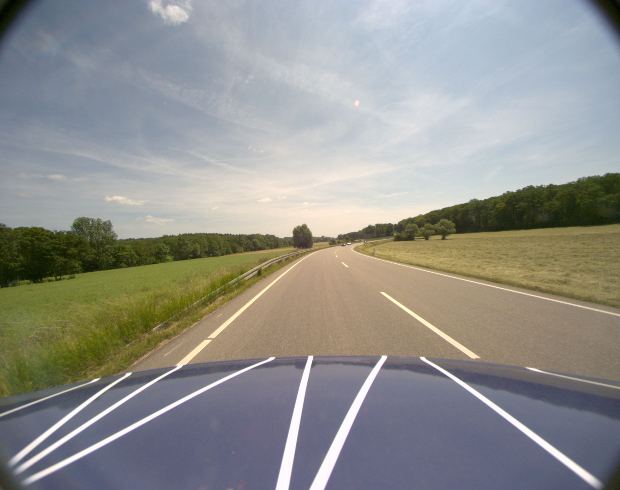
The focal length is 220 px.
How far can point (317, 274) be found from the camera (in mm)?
12223

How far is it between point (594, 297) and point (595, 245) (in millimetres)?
39205

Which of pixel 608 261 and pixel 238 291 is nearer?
pixel 238 291

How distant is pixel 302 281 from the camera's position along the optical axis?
10046mm

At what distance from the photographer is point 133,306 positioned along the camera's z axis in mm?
9308

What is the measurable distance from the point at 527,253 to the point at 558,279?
21050 millimetres

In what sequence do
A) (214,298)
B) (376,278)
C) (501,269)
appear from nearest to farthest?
1. (214,298)
2. (376,278)
3. (501,269)

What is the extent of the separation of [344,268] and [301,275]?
403 centimetres

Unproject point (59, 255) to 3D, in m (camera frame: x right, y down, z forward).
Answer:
(-52.51, 1.68, 45.46)

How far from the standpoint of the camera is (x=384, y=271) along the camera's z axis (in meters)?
13.2

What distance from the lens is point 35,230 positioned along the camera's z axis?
147 ft

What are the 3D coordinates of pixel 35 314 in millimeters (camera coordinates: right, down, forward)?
(-12586, 3057, 9929)

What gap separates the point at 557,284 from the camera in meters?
11.3

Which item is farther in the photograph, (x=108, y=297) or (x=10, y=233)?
(x=10, y=233)

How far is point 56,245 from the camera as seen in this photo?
44.9 metres

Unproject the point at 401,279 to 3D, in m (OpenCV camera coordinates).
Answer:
(4.06, 1.46, 9.84)

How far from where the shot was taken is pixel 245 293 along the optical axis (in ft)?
25.4

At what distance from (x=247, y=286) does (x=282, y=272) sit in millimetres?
4400

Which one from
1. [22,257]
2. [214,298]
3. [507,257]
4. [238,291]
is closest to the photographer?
[214,298]

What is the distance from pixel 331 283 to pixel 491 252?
32.5m

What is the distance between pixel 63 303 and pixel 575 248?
5285 centimetres

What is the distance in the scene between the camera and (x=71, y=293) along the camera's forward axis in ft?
51.4

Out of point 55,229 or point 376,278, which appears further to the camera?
point 55,229
